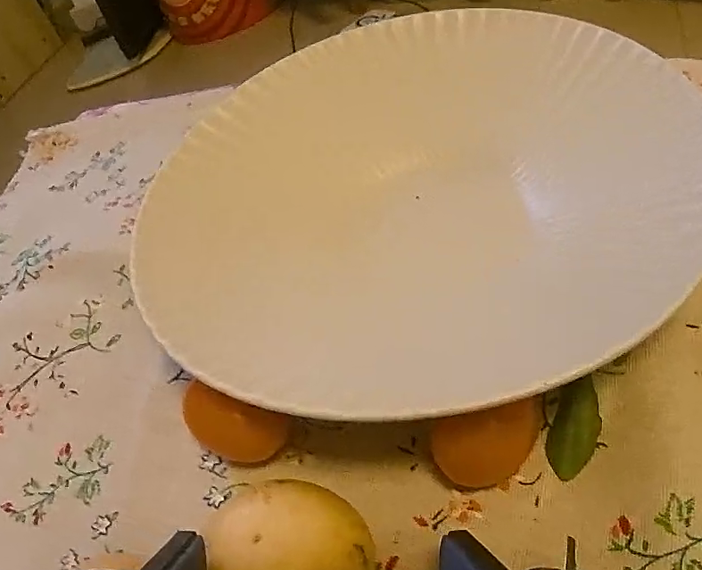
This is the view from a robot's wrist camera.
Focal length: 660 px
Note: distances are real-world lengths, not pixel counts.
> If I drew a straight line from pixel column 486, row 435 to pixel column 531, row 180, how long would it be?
Roughly 0.115 m.
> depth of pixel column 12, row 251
Roughly 0.337 m.
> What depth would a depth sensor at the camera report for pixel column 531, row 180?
Roughly 0.244 m.
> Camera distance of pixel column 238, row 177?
Roughly 0.265 m.
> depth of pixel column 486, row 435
Roughly 0.168 m.
